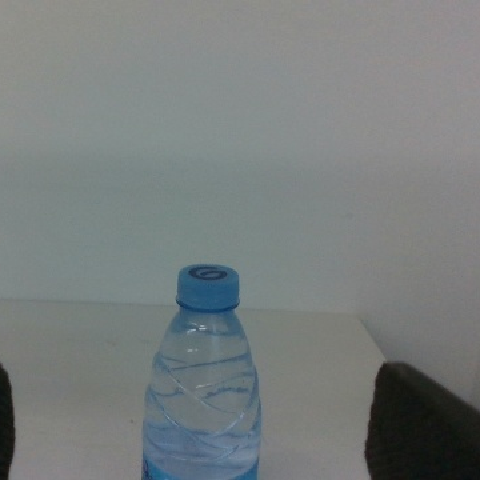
In this wrist-cam shot, is the bottle at pixel (204, 406) right of the fingers? True or false? Answer: true
In this wrist-cam shot, is the blue cap at pixel (207, 294) right of the fingers? True or false? Answer: true
Question for the scene: gripper goes 20 cm ahead in its facing direction — is the bottle at pixel (204, 406) still beyond it? True or false? Answer: false
wrist view, fingers at the bottle at pixel (204, 406), up or down? Answer: down
